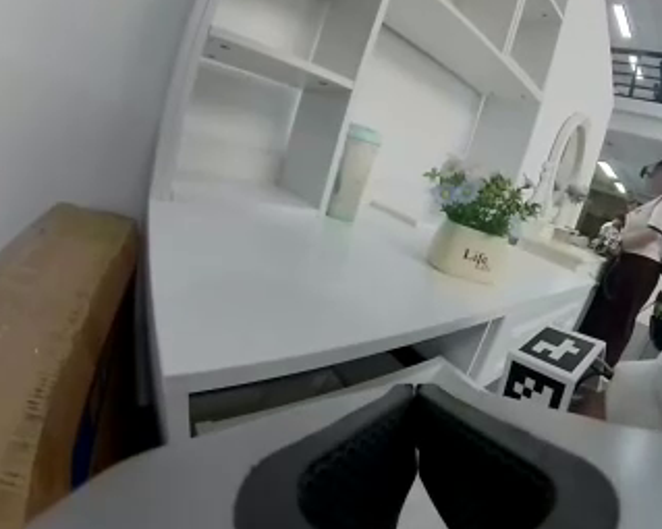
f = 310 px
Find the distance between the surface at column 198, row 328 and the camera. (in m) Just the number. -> 0.216
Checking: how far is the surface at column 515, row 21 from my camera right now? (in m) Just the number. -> 0.600
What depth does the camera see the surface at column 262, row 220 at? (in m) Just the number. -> 0.475
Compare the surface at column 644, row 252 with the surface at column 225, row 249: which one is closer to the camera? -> surface at column 225, row 249
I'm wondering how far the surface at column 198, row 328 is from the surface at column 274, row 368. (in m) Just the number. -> 0.059
